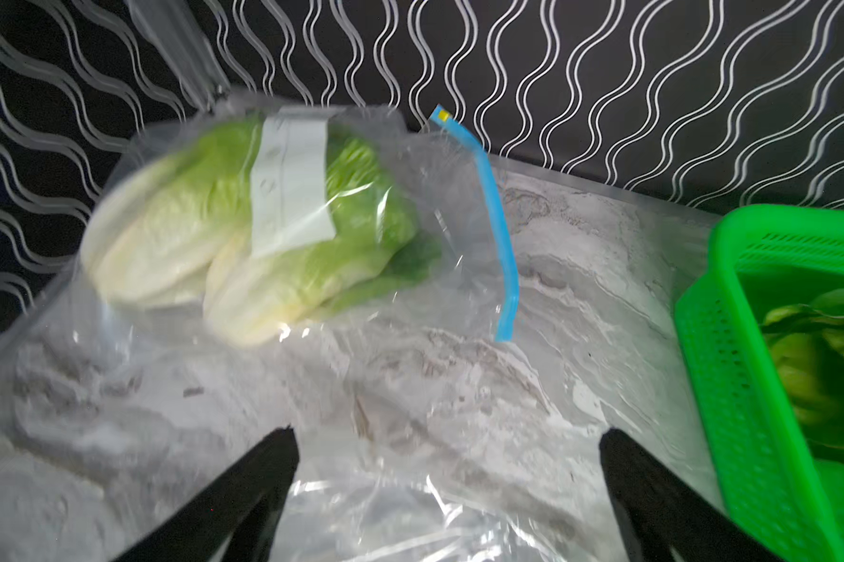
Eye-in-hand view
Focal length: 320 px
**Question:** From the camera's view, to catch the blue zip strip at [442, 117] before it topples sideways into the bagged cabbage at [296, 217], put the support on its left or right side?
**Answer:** Left.

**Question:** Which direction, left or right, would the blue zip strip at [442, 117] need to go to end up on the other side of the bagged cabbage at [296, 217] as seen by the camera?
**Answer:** Left.

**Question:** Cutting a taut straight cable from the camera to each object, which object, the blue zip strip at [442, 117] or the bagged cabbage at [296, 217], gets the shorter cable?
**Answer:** The bagged cabbage.

